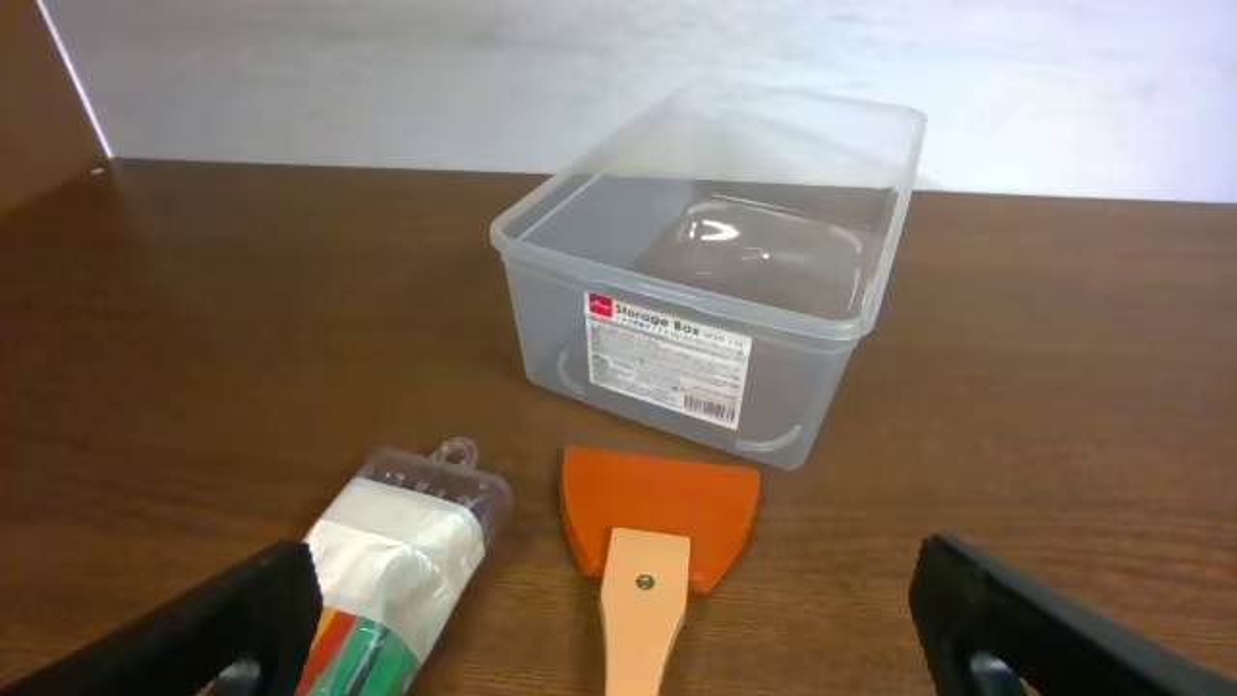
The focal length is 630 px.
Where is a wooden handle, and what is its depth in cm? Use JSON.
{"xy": [658, 532], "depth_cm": 27.3}
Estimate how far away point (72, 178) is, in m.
0.58
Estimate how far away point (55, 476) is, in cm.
30.1
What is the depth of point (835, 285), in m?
0.45
